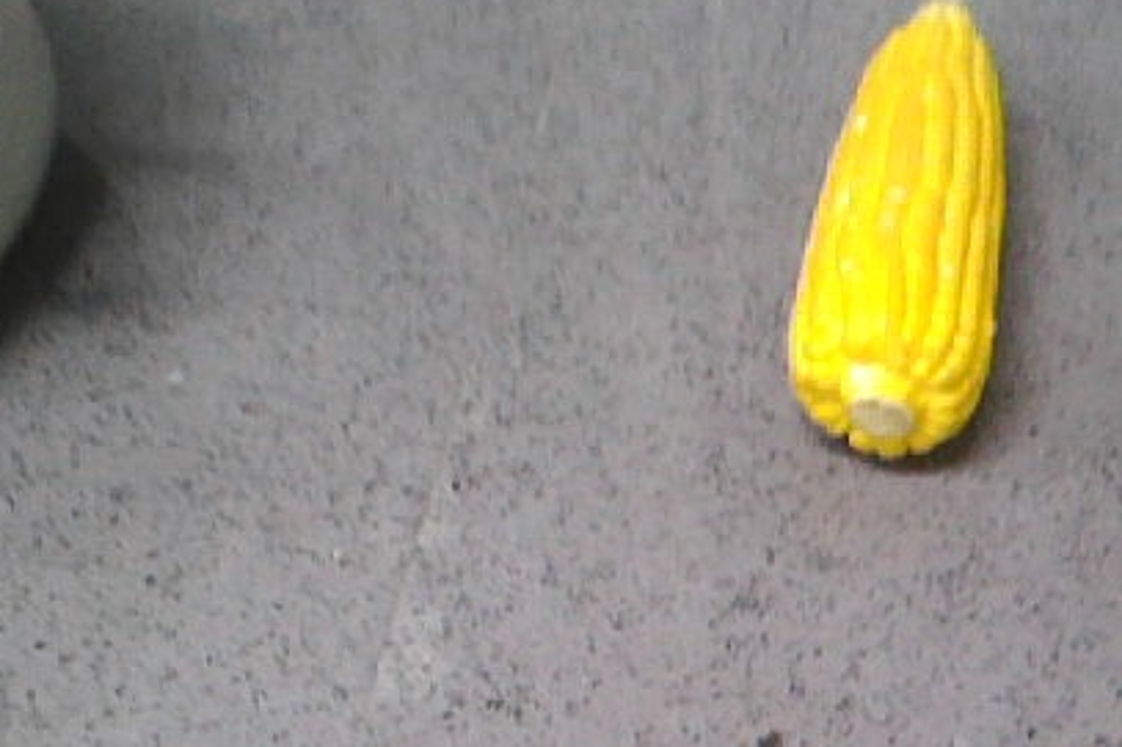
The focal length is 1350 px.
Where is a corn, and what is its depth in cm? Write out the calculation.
Location: (900, 279)
Edges: (814, 218), (998, 235)
Size in the image = √((998 - 814)² + (235 - 218)²) = 185 px
Real size ≈ 4.8 cm
Depth = focal length · real size / size in the image = 1350 · 4.8 / 185 = 35.0 cm
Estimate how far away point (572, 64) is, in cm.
46.1
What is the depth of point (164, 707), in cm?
31.4
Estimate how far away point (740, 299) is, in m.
0.391
